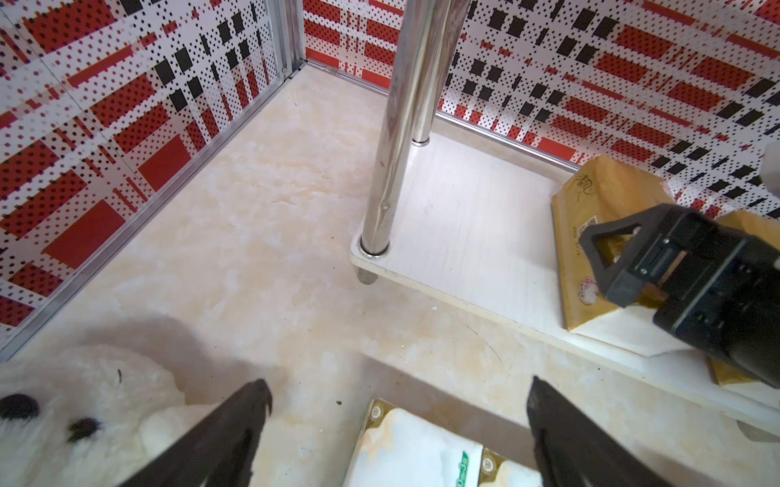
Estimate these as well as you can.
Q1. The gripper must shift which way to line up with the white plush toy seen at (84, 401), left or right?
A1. Left

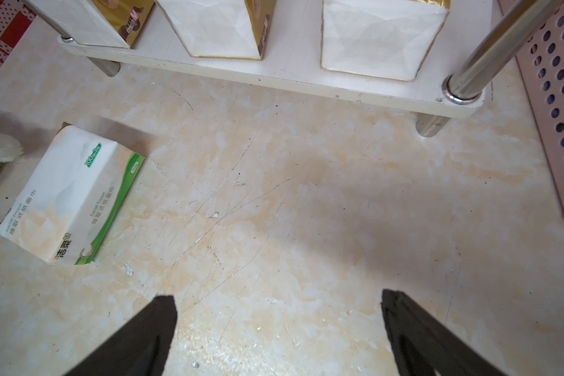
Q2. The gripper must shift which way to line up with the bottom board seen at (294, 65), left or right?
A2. Right

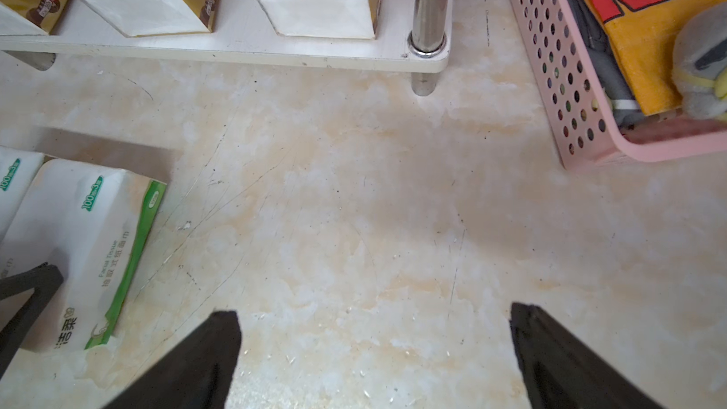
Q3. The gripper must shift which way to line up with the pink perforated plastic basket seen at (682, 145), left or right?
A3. Right

